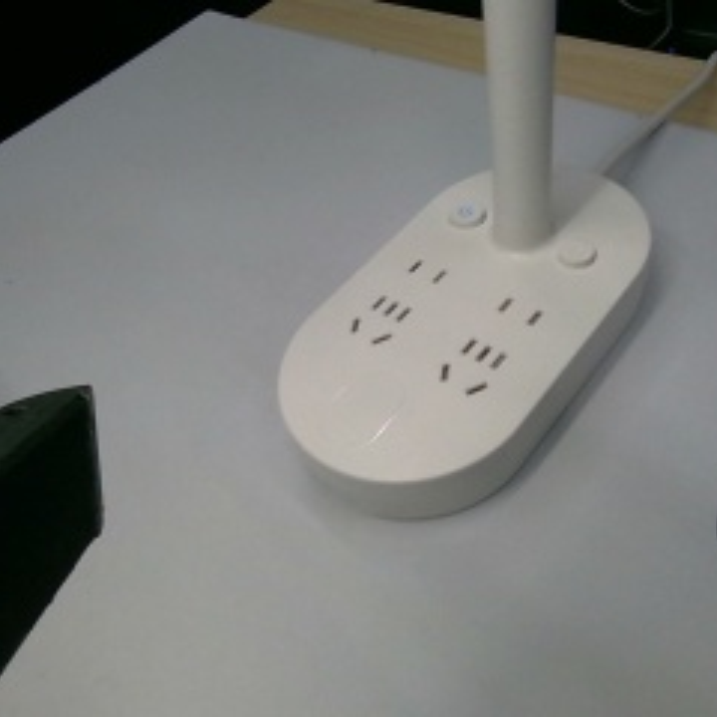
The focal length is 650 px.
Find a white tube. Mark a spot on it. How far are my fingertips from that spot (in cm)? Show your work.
Where the fingertips would meet: at (393, 396), depth ≈ 11.2 cm
White tube: at (518, 168), depth ≈ 23.5 cm
Ahead = object depth - fingertip depth = 23.5 - 11.2 = 12.3 cm
Right of the fingertips ≈ 5.5 cm
Down from the fingertips ≈ -7.5 cm
Total distance = √(ahead² + right² + down²) = √(12.3² + 5.5² + (-7.5)²) = 15.4 cm
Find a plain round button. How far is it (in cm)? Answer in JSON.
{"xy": [578, 252], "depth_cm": 25.4}
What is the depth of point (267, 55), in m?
0.495
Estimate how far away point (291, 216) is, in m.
0.363
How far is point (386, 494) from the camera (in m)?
0.221
